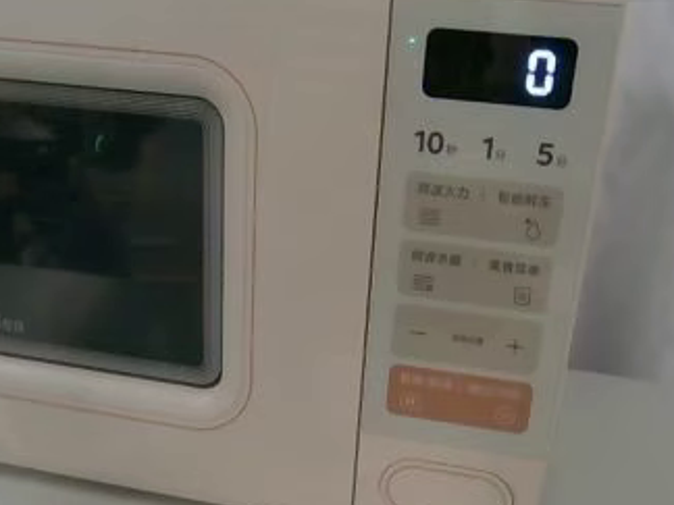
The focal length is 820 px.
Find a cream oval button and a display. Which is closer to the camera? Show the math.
Cream oval button: pixel (458, 495), depth ≈ 35.2 cm
Display: pixel (473, 65), depth ≈ 28.7 cm
Depths: 28.7 < 35.2
Closer to the camera: display
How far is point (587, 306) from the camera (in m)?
0.661
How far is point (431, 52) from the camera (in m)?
0.289
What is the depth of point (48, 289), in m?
0.365
